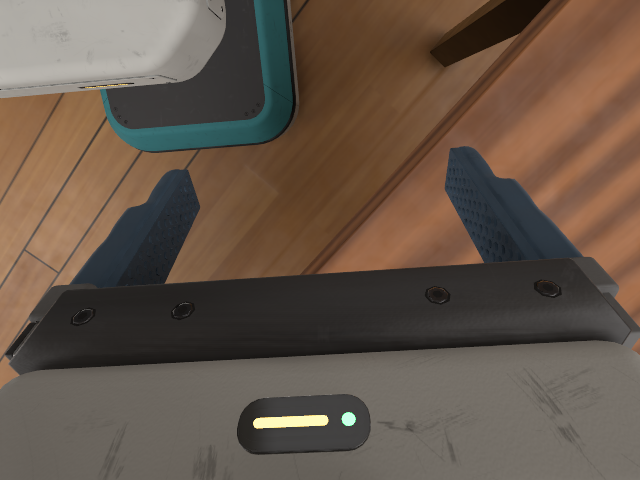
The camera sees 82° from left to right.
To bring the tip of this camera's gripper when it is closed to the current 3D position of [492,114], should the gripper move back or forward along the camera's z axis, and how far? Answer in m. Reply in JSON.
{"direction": "forward", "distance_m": 0.142}

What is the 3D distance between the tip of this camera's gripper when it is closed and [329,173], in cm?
96.1

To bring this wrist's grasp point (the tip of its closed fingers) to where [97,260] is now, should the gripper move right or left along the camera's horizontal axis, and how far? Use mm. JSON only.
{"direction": "left", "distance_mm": 66}

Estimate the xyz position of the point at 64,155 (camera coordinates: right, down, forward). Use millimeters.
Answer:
(-770, -255, 1111)

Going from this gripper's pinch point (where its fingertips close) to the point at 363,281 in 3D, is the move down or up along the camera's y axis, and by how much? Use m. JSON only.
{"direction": "down", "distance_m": 0.035}

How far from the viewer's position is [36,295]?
1.261 m

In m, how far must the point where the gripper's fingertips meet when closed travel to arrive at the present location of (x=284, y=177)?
0.972

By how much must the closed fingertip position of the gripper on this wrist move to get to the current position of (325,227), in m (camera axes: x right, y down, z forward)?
(0.018, -0.013, 0.998)

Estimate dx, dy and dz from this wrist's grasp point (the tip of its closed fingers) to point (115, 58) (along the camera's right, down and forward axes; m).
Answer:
(-0.152, -0.109, 0.113)

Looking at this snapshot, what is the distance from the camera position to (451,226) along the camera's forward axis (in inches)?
13.15

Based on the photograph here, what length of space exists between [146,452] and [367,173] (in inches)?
42.89

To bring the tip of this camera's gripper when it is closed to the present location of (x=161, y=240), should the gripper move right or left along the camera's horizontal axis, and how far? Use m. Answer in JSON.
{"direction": "left", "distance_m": 0.055}

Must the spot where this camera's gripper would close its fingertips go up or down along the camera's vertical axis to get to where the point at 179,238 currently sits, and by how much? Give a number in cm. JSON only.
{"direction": "down", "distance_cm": 2.6}

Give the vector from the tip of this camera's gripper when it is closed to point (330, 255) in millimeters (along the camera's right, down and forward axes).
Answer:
(11, 42, 189)

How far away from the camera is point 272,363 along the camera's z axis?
0.204ft

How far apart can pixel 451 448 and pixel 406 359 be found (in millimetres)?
14

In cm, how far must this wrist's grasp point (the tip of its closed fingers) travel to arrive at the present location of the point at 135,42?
21.0

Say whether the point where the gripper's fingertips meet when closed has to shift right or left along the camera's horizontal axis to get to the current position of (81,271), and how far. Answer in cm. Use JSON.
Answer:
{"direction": "left", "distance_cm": 6.9}

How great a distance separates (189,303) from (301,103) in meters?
1.052

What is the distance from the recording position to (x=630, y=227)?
0.330 metres
